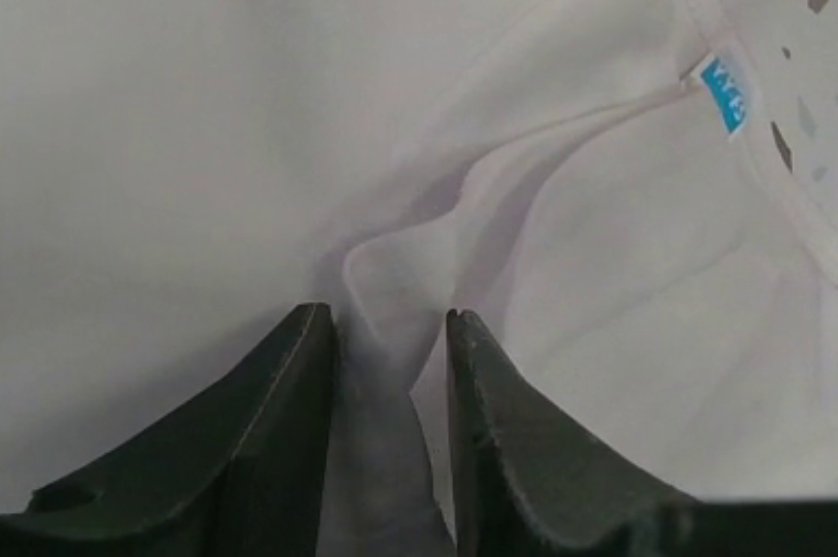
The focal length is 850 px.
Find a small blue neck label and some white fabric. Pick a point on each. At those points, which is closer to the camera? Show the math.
Small blue neck label: at (717, 77), depth ≈ 23.7 cm
White fabric: at (340, 33), depth ≈ 16.1 cm
Compare the depths: 16.1 < 23.7
Closer: white fabric
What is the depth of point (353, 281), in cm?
16.6
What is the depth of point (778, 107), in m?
0.263
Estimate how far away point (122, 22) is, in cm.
14.3
